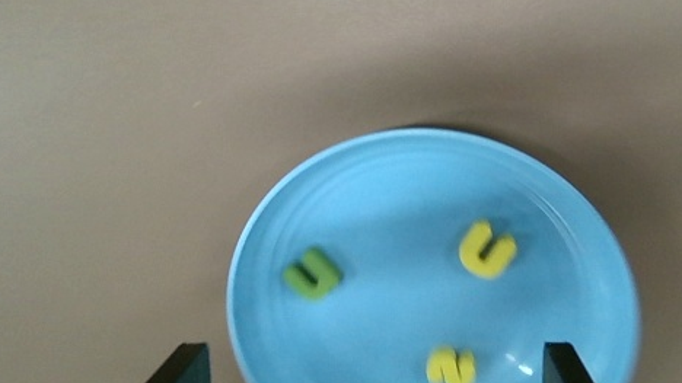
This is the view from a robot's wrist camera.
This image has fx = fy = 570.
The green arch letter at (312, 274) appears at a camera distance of 28.9 cm.
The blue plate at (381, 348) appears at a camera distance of 29.5 cm.
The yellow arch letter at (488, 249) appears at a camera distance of 27.4 cm.
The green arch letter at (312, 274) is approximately 2.4 cm in width.
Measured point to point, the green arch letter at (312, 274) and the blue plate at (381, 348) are 5.4 cm apart.
